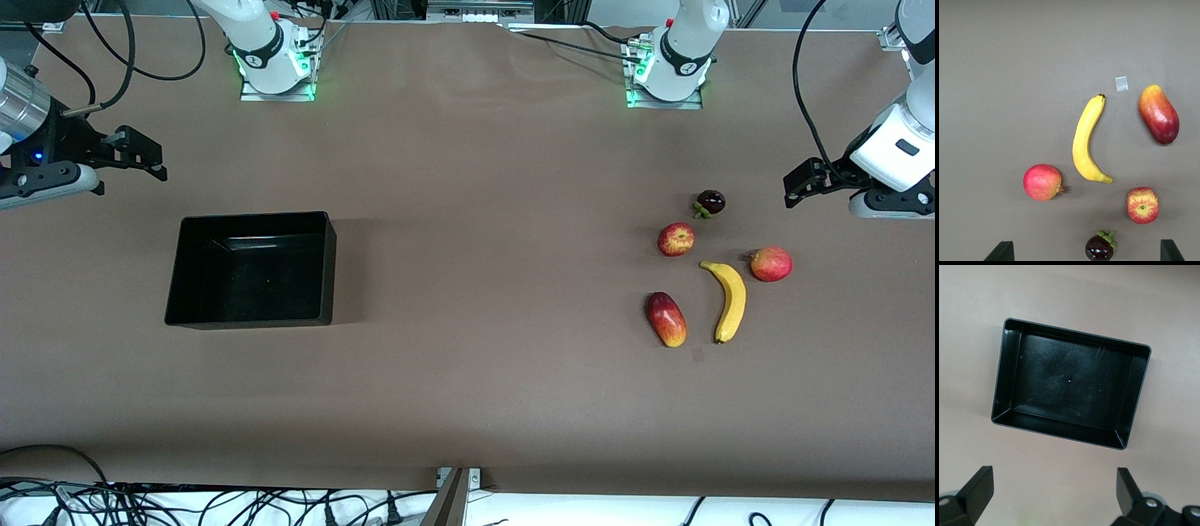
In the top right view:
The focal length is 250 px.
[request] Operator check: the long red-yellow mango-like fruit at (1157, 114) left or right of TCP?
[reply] Right.
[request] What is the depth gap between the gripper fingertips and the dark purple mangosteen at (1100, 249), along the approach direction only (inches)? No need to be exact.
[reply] About 13 in.
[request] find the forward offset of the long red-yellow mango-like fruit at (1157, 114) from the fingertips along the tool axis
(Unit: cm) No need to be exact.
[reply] About 32 cm.
